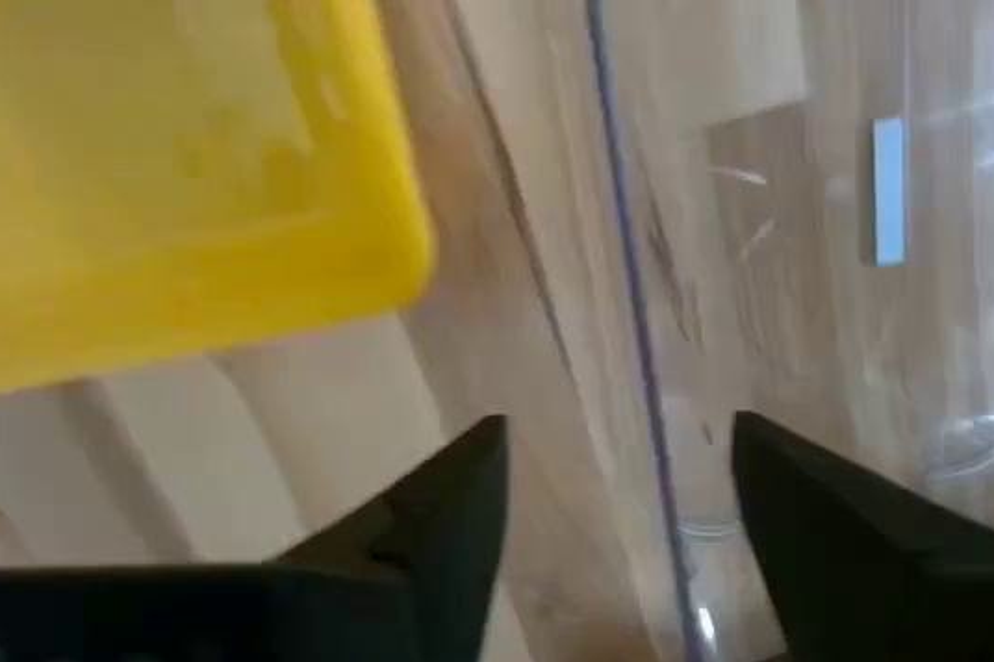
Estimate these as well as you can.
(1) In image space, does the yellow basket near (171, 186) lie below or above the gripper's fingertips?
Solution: above
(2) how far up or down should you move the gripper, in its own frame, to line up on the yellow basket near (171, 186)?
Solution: 3.7 cm up
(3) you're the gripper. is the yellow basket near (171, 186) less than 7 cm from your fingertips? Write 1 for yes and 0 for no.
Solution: 0
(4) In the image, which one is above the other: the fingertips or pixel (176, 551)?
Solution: the fingertips
